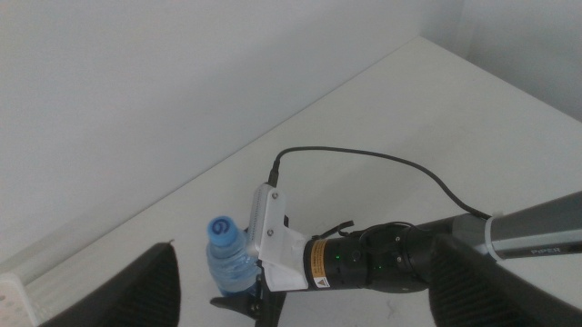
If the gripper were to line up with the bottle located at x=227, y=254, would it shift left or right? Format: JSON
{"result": "left"}
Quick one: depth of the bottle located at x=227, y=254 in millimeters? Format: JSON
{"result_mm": 439}
